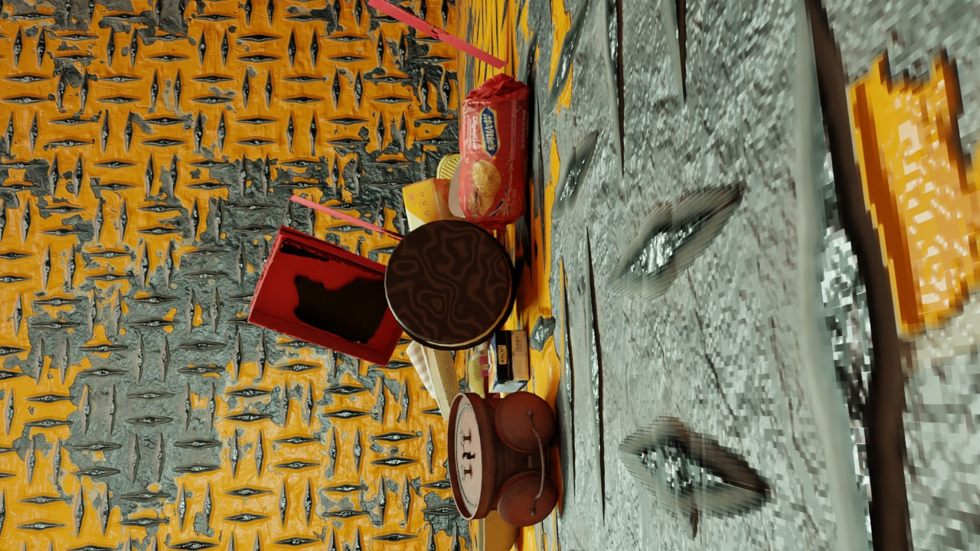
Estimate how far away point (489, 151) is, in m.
0.754
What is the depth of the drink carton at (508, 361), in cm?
88.0
